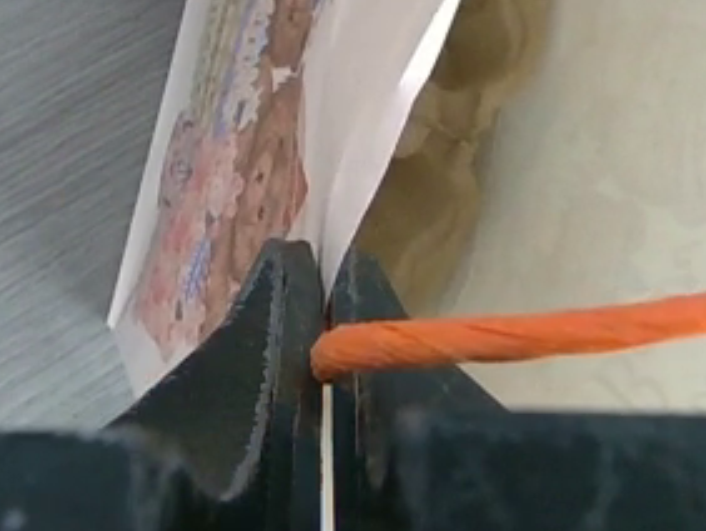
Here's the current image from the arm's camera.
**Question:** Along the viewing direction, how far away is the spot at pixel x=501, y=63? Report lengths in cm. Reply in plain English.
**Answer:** In camera coordinates, the spot at pixel x=501, y=63 has a depth of 35.1 centimeters.

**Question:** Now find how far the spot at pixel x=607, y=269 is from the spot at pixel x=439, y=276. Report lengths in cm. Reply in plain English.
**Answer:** Between the spot at pixel x=439, y=276 and the spot at pixel x=607, y=269, the distance is 8.6 centimeters.

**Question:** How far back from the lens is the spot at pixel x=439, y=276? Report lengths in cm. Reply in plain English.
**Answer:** Along the camera's viewing axis, the spot at pixel x=439, y=276 is 37.9 centimeters out.

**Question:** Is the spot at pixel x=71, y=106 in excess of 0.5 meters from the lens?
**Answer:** no

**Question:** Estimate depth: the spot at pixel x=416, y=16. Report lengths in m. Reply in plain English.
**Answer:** The spot at pixel x=416, y=16 appears at a camera distance of 0.130 meters.

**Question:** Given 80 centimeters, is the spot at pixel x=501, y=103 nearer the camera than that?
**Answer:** yes

